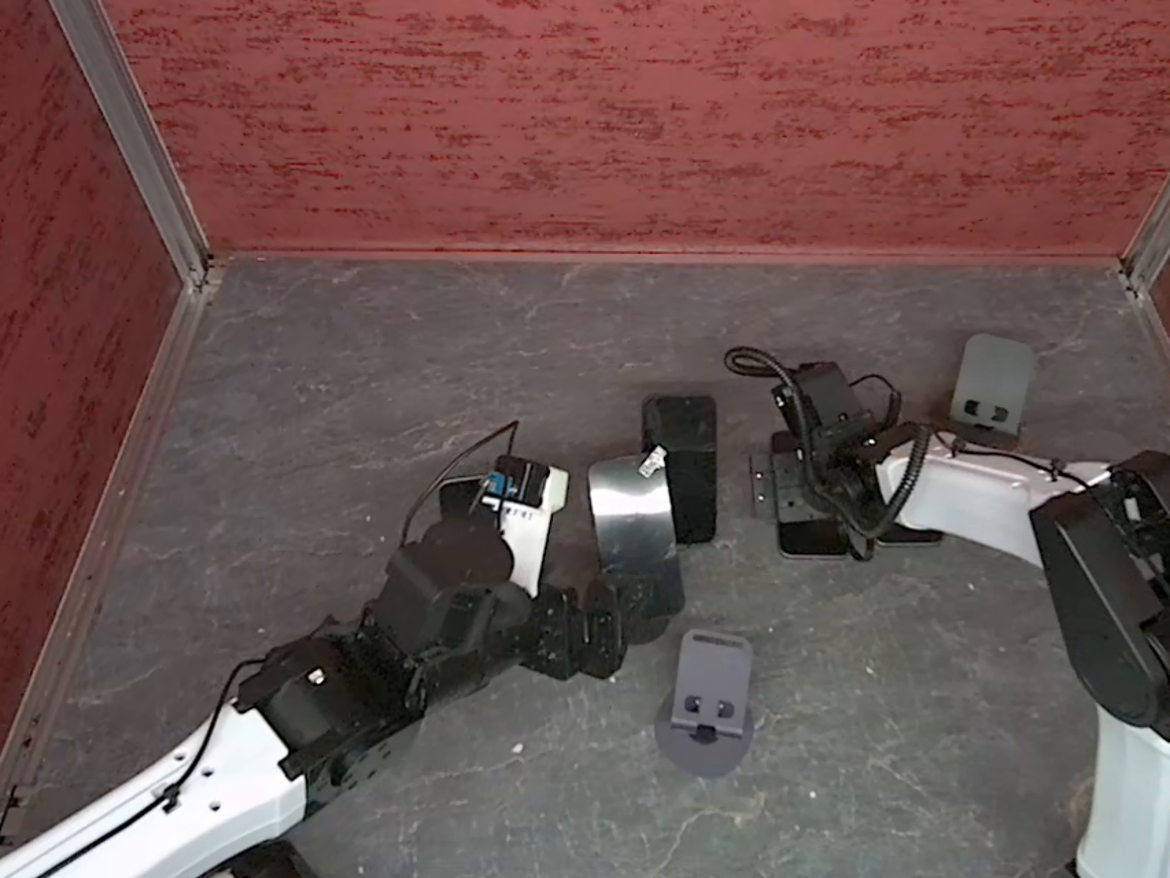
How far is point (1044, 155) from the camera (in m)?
1.143
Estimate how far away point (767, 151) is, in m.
1.133
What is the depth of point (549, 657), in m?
0.677
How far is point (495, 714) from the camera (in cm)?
88.5
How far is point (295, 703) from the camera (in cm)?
54.9
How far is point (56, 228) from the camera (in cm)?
97.6
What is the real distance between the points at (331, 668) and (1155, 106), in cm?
102.6
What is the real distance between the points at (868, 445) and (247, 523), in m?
0.628
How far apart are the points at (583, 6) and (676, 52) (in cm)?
10.9
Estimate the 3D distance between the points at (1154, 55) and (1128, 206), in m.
0.217
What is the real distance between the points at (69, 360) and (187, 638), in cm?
31.3
